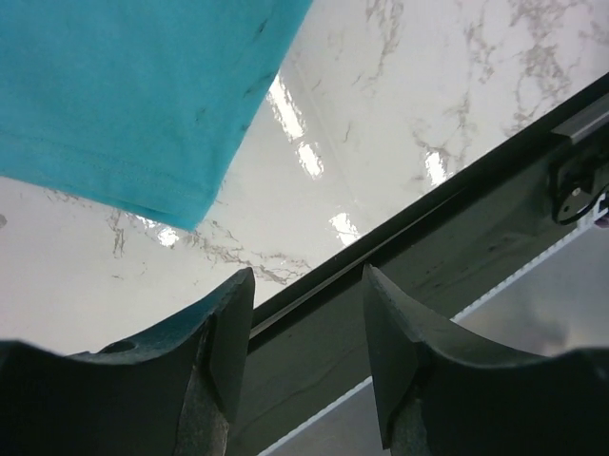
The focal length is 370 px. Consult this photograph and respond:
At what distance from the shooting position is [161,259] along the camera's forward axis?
22.1 centimetres

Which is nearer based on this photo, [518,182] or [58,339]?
[58,339]

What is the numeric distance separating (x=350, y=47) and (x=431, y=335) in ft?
0.579

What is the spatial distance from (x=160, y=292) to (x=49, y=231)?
0.228ft

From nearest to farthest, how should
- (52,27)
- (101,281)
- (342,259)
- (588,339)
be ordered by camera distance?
1. (52,27)
2. (101,281)
3. (342,259)
4. (588,339)

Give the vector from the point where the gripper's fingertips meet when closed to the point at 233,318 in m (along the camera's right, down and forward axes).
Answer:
(-0.021, 0.008, -0.038)

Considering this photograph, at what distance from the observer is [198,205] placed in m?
0.213

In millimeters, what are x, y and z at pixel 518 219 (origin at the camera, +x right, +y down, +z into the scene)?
(189, -9, 336)

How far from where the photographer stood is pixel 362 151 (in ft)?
0.792

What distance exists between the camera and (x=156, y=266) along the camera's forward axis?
8.74 inches

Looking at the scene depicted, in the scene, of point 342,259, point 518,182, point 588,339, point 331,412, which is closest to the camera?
point 342,259

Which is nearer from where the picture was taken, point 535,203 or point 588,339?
point 535,203

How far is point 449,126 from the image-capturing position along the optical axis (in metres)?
0.260

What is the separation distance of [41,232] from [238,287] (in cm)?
13.4

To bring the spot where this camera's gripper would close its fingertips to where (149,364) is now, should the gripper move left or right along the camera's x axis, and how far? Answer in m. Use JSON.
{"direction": "left", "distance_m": 0.022}

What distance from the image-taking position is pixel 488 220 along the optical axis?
0.322m

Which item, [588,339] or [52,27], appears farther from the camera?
[588,339]

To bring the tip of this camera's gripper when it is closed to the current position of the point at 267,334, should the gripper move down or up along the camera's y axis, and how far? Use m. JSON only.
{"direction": "down", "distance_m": 0.062}

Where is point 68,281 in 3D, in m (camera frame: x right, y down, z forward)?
(-0.134, 0.029, 0.205)

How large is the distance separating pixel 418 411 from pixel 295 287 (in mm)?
203

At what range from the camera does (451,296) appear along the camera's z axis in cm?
35.0

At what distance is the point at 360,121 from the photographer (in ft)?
0.755

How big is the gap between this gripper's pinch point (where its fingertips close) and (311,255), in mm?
116

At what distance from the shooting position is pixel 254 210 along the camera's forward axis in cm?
23.0

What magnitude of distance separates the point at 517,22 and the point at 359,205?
158 mm

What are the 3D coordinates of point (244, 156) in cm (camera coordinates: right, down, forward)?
(-3.7, -4.2, 21.2)

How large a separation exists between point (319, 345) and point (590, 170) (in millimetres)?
286
